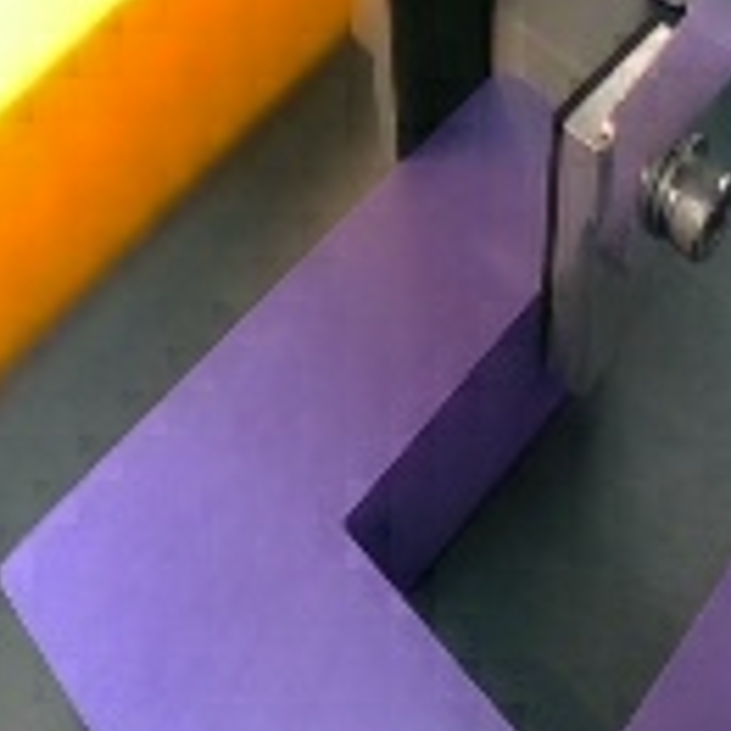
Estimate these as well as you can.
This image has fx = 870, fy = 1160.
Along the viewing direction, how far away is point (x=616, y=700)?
0.131 m
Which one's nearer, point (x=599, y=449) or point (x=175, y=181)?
Point (x=599, y=449)
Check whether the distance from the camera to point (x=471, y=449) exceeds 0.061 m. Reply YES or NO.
YES
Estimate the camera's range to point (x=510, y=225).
0.146 m
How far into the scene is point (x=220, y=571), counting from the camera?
0.124 m
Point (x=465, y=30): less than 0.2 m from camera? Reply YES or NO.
YES
